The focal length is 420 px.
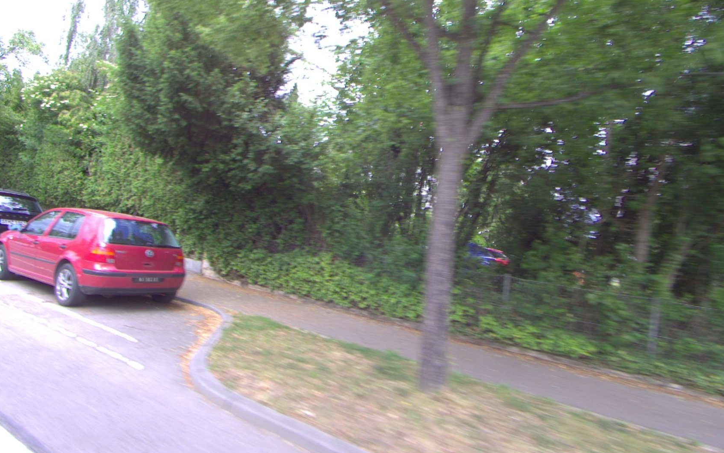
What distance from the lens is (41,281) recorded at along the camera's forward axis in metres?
6.66

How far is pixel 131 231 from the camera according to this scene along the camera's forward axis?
7911 millimetres

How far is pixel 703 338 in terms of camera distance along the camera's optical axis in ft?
18.4

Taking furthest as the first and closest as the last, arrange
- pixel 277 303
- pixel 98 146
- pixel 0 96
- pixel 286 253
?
pixel 0 96 > pixel 98 146 > pixel 286 253 > pixel 277 303

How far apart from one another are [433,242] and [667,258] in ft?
14.5

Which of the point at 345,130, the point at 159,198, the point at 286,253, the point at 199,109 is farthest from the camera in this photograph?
the point at 159,198

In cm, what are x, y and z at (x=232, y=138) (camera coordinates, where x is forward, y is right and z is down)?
(866, -262, -170)

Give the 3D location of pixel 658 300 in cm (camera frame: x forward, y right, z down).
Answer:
(597, 421, 102)

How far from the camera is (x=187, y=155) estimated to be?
31.1ft

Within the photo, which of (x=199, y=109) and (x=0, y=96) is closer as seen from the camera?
(x=199, y=109)

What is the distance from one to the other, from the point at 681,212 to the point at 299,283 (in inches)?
272

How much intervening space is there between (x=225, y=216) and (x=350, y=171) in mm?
3493

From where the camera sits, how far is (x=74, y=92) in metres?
13.8

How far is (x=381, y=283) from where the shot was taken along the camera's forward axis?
8.15 m

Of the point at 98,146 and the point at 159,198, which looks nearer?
the point at 159,198

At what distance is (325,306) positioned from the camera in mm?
8706

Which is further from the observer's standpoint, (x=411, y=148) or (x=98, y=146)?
(x=98, y=146)

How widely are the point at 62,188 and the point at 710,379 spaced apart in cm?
1716

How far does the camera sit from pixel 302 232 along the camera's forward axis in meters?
9.32

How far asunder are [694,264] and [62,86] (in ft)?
58.6

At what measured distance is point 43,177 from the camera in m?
14.8

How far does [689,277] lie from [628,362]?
5.87 feet

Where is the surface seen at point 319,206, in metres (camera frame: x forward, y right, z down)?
(9.24, -0.93, -0.41)
